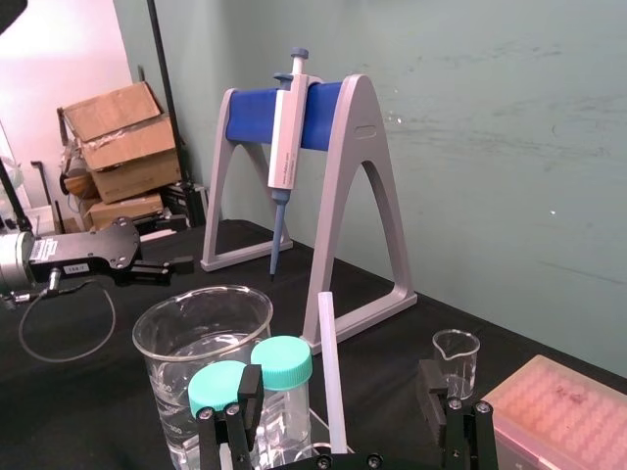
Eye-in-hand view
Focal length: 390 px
Prompt: Can you see whether the stirring rod at (328, 343) or the surface at (344, 85) is farther from the camera? Answer in a sentence.
Response: Seen from the camera, of the stirring rod at (328, 343) and the surface at (344, 85) the further one is the surface at (344, 85).

Prompt: I'd like the distance from the camera to the surface at (173, 252). Answer in centimetres. Answer in a sentence.
Response: The camera depth at the surface at (173, 252) is 73.3 cm.

Prompt: Tell me the distance from the viewpoint to the surface at (409, 115). Answer in centimetres. Answer in a sentence.
Response: In this image, the depth of the surface at (409, 115) is roughly 78.0 cm.

Prompt: How far away from the viewer does the surface at (504, 231) sit in centimetres? Answer in a sentence.
Response: The camera is separated from the surface at (504, 231) by 68.2 cm.

Prompt: Along the viewing direction, how far away is the surface at (552, 450) in centimetres? Answer in a sentence.
Response: The surface at (552, 450) appears at a camera distance of 23.1 cm.

Prompt: What's the z-distance of the surface at (72, 92) from the camera in centimetres? Answer in a sentence.
Response: From the viewpoint of this photo, the surface at (72, 92) is 225.4 cm away.

Prompt: Estimate the camera's range to the surface at (110, 53). Answer in centimetres. Answer in a sentence.
Response: Looking through the camera, the surface at (110, 53) is about 232.9 cm away.

